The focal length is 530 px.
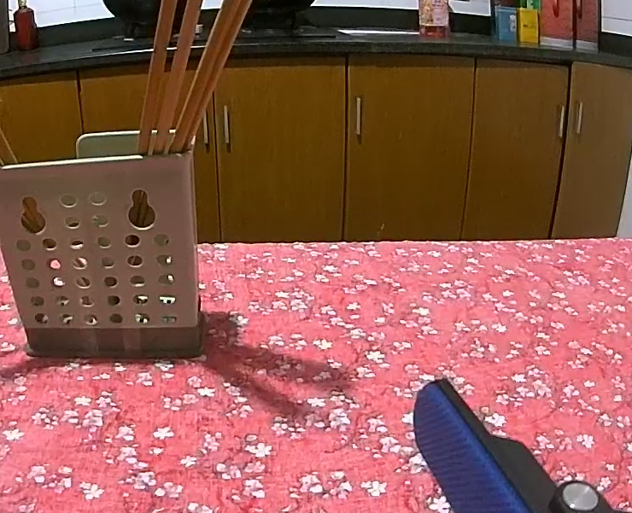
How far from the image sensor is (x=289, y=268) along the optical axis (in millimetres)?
473

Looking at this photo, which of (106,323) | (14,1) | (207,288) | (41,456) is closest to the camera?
(41,456)

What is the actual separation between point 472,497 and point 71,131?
1.498 meters

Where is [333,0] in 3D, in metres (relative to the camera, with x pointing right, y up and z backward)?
(0.104, 0.973, -1.851)

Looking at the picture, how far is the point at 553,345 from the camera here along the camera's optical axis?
379mm

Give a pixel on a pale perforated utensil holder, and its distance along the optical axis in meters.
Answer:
(102,251), 0.305 meters

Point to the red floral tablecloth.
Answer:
(459, 370)

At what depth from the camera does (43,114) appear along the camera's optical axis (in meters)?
1.301

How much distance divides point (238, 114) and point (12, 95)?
0.659 metres

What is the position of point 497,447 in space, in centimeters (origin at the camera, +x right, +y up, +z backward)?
(3.4, -3.3, -8.6)

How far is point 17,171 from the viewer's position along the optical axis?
26.9 centimetres

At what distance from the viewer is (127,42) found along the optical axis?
1.467 meters

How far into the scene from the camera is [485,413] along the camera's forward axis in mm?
310

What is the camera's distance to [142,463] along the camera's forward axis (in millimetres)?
259

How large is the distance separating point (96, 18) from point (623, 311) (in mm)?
1919

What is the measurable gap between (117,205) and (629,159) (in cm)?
201.3

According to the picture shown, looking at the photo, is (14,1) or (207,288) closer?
(207,288)

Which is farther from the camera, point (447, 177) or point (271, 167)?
point (447, 177)

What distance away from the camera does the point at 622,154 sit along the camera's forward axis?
173.1 cm
